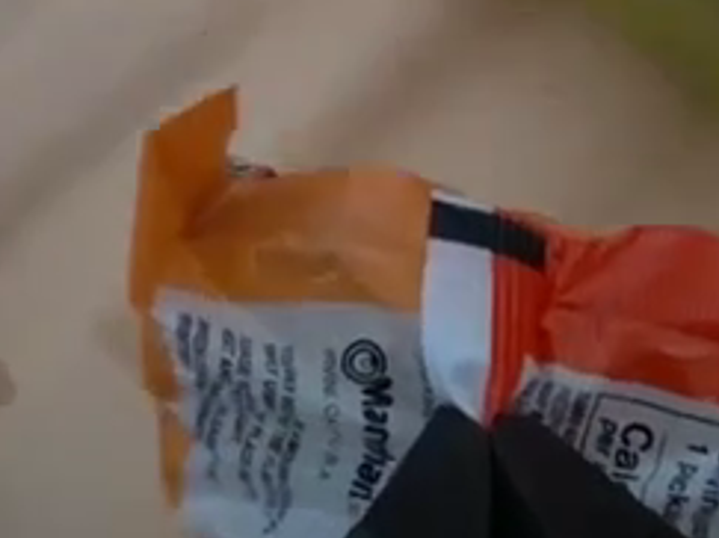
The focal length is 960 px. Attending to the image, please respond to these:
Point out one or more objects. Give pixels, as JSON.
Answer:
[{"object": "orange-red Maruchan packet", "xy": [637, 391]}]

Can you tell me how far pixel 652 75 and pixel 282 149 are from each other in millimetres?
133

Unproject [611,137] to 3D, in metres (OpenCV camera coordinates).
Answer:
(0.088, -0.046, 0.331)

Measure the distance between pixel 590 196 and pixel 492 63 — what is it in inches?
2.34

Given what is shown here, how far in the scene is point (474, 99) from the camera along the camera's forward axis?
336 millimetres

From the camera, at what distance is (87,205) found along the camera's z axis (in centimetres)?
33.0

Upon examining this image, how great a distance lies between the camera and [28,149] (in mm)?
337

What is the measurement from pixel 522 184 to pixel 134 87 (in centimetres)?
14.0

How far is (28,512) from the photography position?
0.302 meters

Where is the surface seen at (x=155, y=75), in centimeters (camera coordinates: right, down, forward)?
(-7.2, -6.8, 34.3)

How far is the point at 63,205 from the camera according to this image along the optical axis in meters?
0.330

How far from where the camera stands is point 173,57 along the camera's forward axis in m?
0.345

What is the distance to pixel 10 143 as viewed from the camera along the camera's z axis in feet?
1.107

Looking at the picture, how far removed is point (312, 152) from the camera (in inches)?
13.10

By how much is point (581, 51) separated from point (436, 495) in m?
0.287
